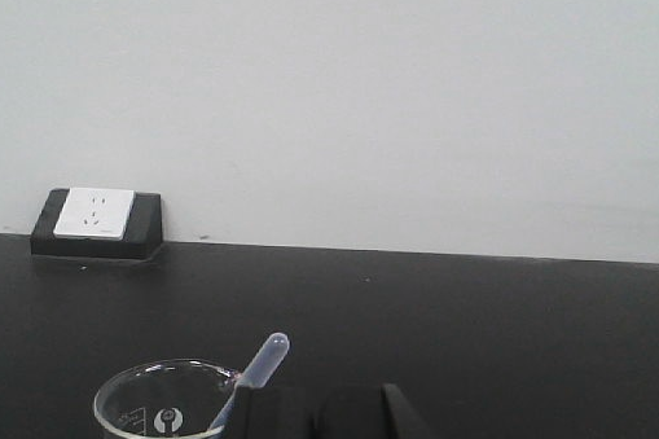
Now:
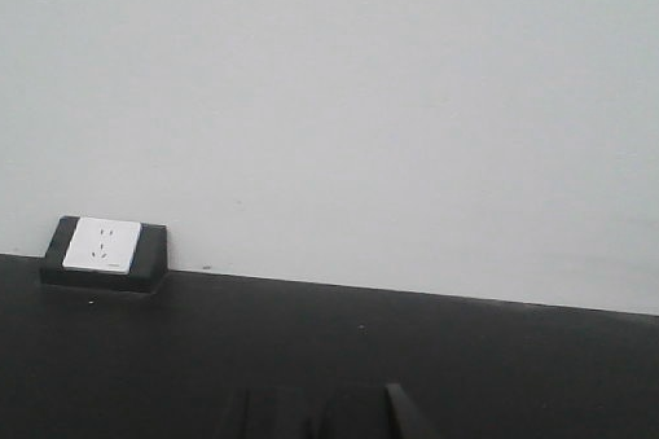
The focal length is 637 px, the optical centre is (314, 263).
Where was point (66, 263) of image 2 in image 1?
[57, 231]
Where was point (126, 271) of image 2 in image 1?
[119, 236]
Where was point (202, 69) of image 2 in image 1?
[190, 27]
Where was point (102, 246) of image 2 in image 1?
[94, 214]
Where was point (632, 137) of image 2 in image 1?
[633, 76]
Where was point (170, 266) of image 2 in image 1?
[166, 236]
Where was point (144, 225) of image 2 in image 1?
[137, 194]
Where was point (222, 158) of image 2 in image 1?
[214, 120]
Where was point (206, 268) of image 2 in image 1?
[203, 238]
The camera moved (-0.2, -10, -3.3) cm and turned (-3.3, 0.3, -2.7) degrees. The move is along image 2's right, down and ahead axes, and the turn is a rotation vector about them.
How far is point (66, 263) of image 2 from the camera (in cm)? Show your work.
In image 1: (57, 231)
Lens distortion: small
Corrected for the turn = (57, 231) rotated by (3.3, -0.3, 2.7) degrees = (54, 182)
Parallax in y = 182 - 263 = -81 px
Pixels from centre = 182 - 263 = -81 px
Depth = (focal length · move down - pixels from centre · move ahead) / parallax = (637 · (-10) - (-81) · (-3.3)) / (-81) = (-6370 - 267.3) / (-81) = -6637.3 / (-81) = 81.9 cm
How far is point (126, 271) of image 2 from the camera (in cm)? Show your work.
In image 1: (119, 236)
Lens distortion: small
Corrected for the turn = (119, 236) rotated by (3.3, -0.3, 2.7) degrees = (117, 190)
Parallax in y = 190 - 271 = -81 px
Pixels from centre = 190 - 263 = -73 px
Depth = (focal length · move down - pixels from centre · move ahead) / parallax = (637 · (-10) - (-73) · (-3.3)) / (-81) = (-6370 - 240.9) / (-81) = -6610.9 / (-81) = 81.6 cm
